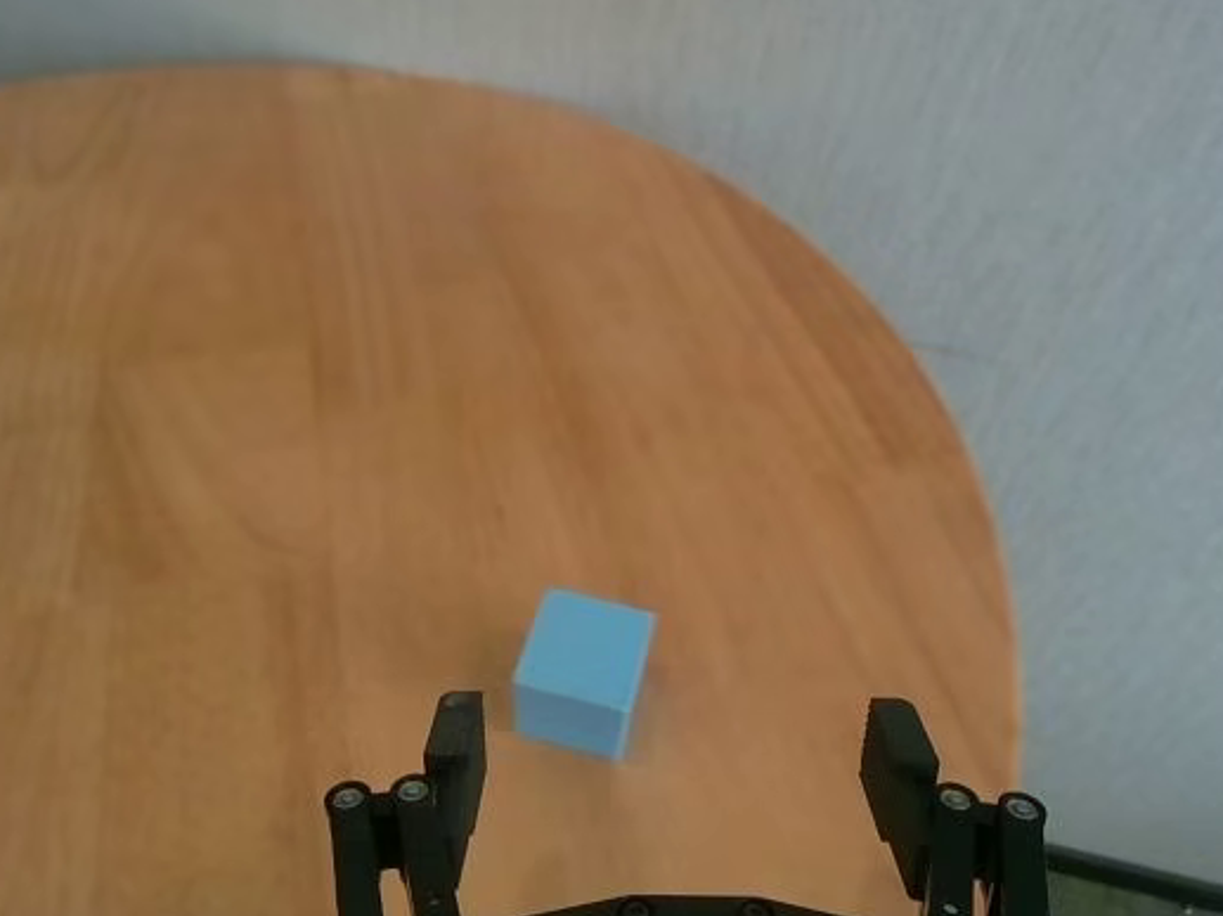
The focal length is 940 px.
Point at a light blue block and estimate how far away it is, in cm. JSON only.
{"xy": [580, 666], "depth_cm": 23.9}
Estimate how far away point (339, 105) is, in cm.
48.8
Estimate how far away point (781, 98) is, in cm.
48.1
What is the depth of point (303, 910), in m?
0.224
